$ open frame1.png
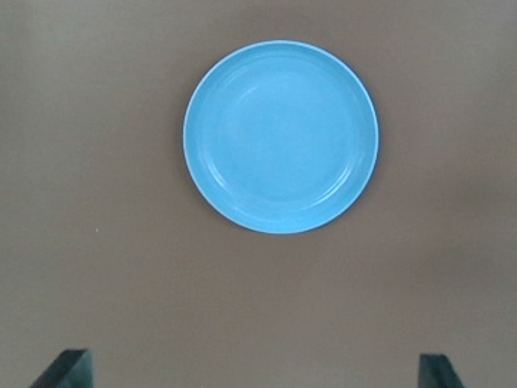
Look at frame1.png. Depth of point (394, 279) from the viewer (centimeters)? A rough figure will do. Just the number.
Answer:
62
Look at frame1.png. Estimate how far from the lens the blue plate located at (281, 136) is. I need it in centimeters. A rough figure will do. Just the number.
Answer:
58
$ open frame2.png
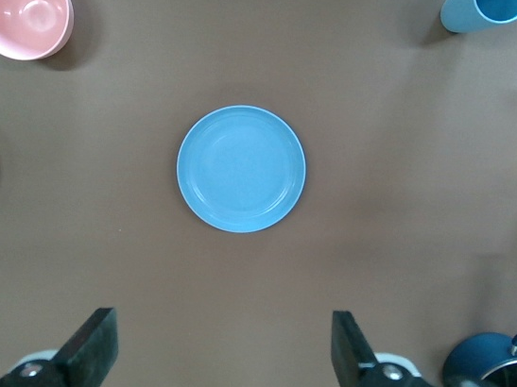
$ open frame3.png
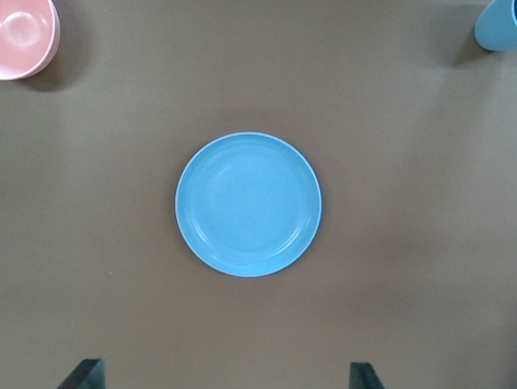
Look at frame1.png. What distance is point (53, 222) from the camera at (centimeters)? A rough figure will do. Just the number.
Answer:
62
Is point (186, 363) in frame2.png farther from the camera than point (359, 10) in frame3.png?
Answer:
Yes
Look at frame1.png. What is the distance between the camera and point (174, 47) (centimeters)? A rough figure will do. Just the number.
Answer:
57
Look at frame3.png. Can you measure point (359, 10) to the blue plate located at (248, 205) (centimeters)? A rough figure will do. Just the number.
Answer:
30
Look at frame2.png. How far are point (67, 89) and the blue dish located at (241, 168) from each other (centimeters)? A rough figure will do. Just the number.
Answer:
30
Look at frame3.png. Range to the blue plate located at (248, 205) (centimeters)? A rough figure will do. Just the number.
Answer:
59
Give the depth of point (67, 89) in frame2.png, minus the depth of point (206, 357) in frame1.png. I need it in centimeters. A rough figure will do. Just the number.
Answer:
-10
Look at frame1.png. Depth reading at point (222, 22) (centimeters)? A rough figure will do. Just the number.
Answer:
56
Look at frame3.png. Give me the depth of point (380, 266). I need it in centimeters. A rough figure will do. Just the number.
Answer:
60
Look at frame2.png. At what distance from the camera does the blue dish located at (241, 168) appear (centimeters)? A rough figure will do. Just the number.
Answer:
58
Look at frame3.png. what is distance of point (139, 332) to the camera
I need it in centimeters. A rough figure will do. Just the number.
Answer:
61
